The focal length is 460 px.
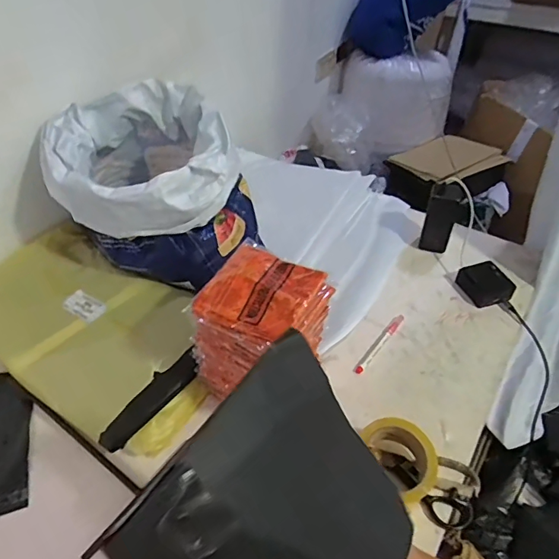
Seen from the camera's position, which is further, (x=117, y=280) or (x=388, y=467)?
(x=117, y=280)

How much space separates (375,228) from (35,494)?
0.764m

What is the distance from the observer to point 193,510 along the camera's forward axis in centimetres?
22.7

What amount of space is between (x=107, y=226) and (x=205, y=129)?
0.213 m

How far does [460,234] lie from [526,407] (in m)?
0.413

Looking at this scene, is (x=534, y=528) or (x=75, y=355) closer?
(x=75, y=355)

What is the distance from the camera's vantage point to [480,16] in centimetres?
187.4

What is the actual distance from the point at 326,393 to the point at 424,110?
4.749 feet

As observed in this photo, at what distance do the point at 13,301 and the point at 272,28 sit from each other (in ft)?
3.561

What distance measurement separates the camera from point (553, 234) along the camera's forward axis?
0.854m

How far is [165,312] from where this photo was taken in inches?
28.10

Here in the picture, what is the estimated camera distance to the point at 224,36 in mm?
1481

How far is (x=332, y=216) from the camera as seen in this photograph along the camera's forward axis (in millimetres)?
1057

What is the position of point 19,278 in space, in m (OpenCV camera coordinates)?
(-0.446, -0.003, 0.783)

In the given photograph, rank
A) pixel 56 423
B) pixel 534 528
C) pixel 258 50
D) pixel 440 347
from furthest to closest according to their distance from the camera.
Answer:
pixel 258 50 → pixel 534 528 → pixel 440 347 → pixel 56 423

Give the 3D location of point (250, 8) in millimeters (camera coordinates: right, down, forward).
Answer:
(-90, -828, 1395)

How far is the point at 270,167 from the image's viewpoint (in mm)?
1148

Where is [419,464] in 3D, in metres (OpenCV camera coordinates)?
(0.184, 0.244, 0.600)

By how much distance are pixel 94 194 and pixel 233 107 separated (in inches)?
39.66

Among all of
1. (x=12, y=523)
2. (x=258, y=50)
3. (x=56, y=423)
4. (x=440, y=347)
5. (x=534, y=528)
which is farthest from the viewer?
(x=258, y=50)

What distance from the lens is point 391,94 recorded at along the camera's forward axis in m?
1.587

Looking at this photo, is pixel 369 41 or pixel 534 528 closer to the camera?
pixel 534 528

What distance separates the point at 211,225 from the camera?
743 mm
